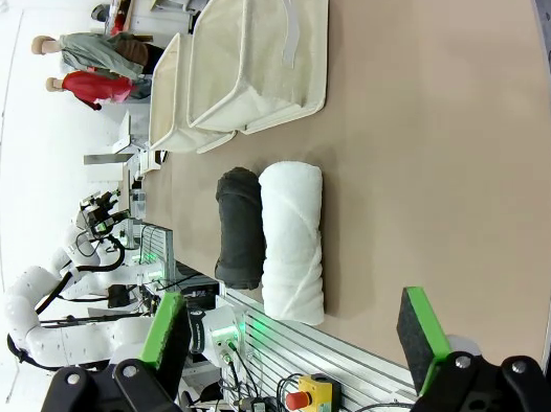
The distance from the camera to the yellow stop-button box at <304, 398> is 687 millimeters.
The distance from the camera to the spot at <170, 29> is 4488 millimeters.
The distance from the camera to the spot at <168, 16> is 4463 millimeters.
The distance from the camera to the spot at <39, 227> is 4194 millimeters.
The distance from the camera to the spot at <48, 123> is 4316 millimeters.
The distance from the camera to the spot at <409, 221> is 382 millimeters.
